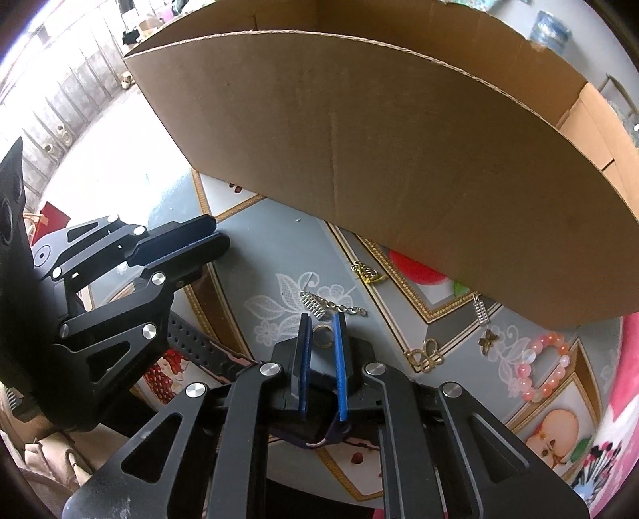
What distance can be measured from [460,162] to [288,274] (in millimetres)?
106

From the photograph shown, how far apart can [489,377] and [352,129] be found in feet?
0.49

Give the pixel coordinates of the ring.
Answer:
(321, 335)

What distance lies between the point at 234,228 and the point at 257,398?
4.54 inches

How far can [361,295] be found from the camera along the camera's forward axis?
13.4 centimetres

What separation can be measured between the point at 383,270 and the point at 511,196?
8.6cm

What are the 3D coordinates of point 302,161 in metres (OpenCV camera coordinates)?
(-0.011, -0.047, 0.106)

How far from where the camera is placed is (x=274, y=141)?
10.0 cm

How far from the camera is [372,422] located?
0.07 m

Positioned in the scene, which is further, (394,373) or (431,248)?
(431,248)

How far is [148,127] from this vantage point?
0.19 meters

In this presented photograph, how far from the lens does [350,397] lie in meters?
0.07

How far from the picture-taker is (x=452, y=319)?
0.415 ft

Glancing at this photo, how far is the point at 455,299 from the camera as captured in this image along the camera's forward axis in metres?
0.13

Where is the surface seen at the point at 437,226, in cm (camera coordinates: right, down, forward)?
(4.9, -1.6, 10.0)

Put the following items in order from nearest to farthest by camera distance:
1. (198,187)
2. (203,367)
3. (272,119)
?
1. (272,119)
2. (203,367)
3. (198,187)

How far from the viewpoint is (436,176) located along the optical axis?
76 mm

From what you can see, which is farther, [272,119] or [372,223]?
[372,223]
